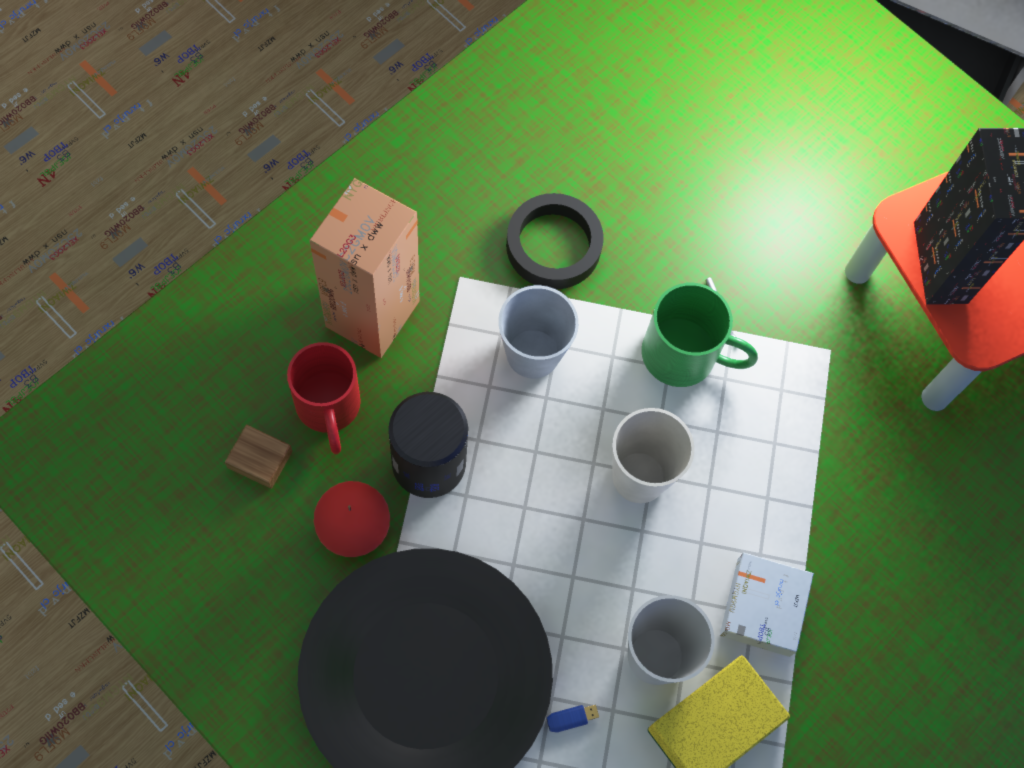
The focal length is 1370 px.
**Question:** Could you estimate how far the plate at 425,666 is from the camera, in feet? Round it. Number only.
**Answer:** 4

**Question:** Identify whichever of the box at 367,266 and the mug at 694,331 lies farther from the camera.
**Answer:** mug

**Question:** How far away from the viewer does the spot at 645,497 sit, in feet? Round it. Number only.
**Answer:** 4

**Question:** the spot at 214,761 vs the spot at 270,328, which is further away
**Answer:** spot at 214,761

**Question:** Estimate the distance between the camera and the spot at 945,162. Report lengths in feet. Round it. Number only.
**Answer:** 5

